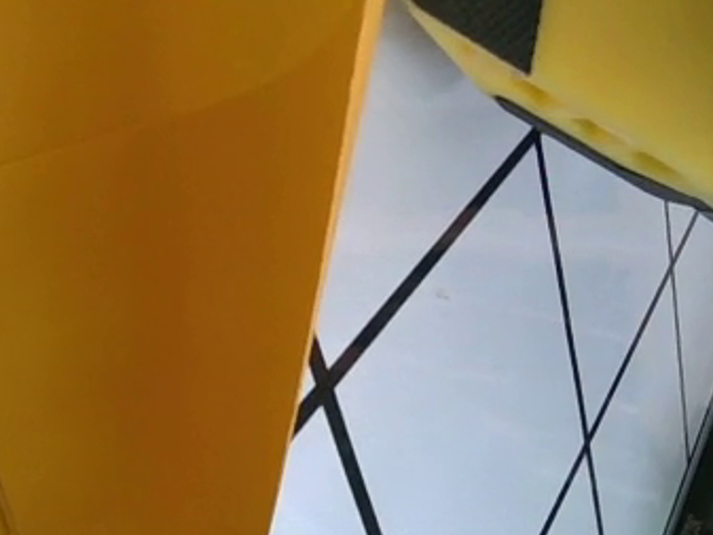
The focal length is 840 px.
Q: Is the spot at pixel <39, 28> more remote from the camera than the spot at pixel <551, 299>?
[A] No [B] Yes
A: [A]
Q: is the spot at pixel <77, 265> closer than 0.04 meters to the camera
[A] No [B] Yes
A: [A]
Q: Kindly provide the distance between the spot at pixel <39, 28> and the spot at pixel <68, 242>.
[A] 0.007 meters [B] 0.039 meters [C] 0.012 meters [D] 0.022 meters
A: [D]
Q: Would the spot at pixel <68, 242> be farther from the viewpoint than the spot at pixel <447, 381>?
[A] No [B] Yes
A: [A]
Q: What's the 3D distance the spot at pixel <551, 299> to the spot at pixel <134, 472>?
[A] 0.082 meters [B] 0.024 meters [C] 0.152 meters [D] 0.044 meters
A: [C]
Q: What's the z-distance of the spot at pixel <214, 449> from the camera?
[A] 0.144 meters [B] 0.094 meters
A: [B]
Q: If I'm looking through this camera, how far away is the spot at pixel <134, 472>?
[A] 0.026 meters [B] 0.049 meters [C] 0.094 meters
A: [C]
